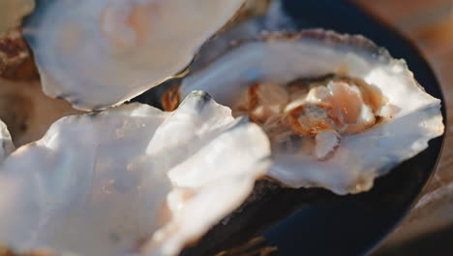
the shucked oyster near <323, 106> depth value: 12 in
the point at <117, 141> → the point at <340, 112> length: 3 in
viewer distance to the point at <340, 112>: 12 in
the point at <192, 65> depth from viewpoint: 12 in
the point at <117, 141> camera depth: 11 in
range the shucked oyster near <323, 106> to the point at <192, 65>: 2 in
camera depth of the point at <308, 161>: 11 in
